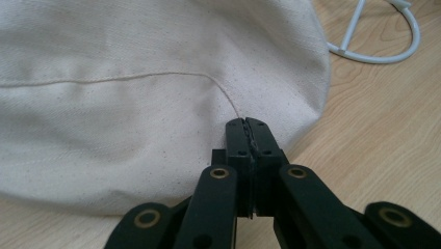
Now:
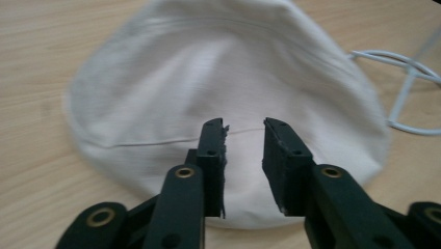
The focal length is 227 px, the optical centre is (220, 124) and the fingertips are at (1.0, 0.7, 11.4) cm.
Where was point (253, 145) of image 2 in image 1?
[153, 96]
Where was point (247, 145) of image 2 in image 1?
[143, 96]
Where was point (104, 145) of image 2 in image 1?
out of view
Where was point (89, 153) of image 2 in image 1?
out of view
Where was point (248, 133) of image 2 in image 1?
[146, 79]
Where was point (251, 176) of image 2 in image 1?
[145, 138]
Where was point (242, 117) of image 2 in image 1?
[137, 57]
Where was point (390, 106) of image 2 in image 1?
[342, 33]
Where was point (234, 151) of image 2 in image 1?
[124, 104]
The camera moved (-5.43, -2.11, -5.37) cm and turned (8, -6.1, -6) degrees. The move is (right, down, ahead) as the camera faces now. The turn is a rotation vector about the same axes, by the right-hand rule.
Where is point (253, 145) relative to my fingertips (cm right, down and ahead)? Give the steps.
In image 1: (153, 96)
Lens distortion: small
Without the rotation = (153, 96) rotated by (-8, 6.1, 6) degrees = (181, 123)
Shift in x = 181 - 253 = -72 px
Pixels from centre = 181 - 220 = -39 px
Depth = (focal length · move right - pixels from centre · move ahead) / shift = (227 · (-5.43) - (-39) · (-5.37)) / (-72) = (-1232.61 - 209.43) / (-72) = -1442.04 / (-72) = 20.0 cm
Right of the camera = (x - centre x) · depth / focal length = (253 - 220) · 20.0 / 227 = 2.9 cm
Down from the camera = (y - centre y) · depth / focal length = (145 - 124) · 20.0 / 227 = 1.9 cm
Offset = (right, down, depth) - fingertips = (2.9, 1.9, 20.0) - (1.0, 0.7, 11.4) = (1.9, 1.2, 8.6) cm
Is that point where the fingertips would close? no
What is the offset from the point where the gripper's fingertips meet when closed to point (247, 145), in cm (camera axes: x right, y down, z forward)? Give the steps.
In image 1: (143, 96)
Lens distortion: small
Without the rotation = (143, 96) rotated by (-8, 6.1, 6) degrees = (171, 122)
Shift in x = 171 - 247 = -76 px
Pixels from centre = 171 - 220 = -49 px
Depth = (focal length · move right - pixels from centre · move ahead) / shift = (227 · (-5.43) - (-49) · (-5.37)) / (-76) = (-1232.61 - 263.13) / (-76) = -1495.74 / (-76) = 19.7 cm
Right of the camera = (x - centre x) · depth / focal length = (247 - 220) · 19.7 / 227 = 2.3 cm
Down from the camera = (y - centre y) · depth / focal length = (145 - 124) · 19.7 / 227 = 1.8 cm
Offset = (right, down, depth) - fingertips = (2.3, 1.8, 19.7) - (1.0, 0.7, 11.4) = (1.3, 1.1, 8.3) cm
Is that point where the fingertips would close? no
